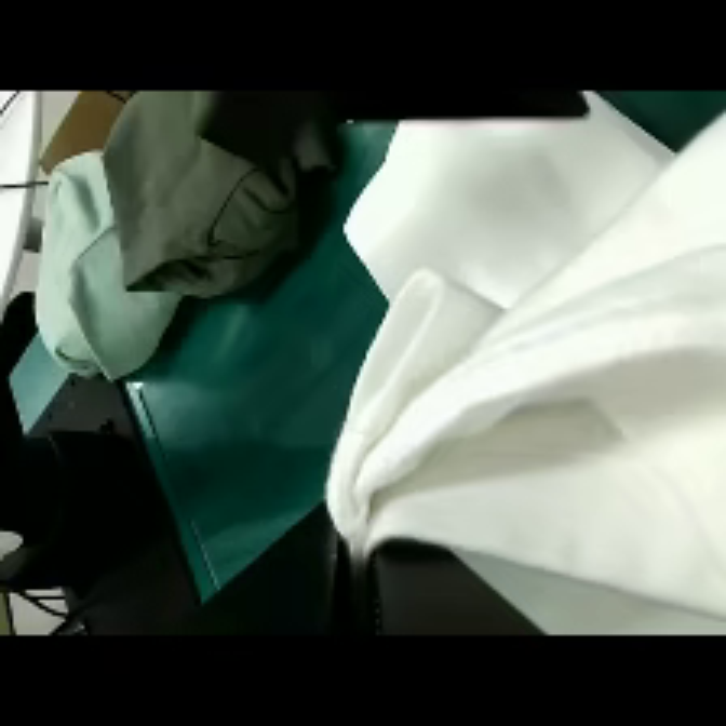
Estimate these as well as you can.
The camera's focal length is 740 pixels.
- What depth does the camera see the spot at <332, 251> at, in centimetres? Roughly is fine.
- Approximately 50 cm.
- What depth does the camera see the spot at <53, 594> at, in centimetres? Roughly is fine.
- Approximately 71 cm.
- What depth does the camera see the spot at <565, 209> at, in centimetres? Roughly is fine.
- Approximately 36 cm.
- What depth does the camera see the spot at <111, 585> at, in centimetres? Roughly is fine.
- Approximately 64 cm.
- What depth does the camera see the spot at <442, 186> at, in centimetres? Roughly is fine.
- Approximately 39 cm.
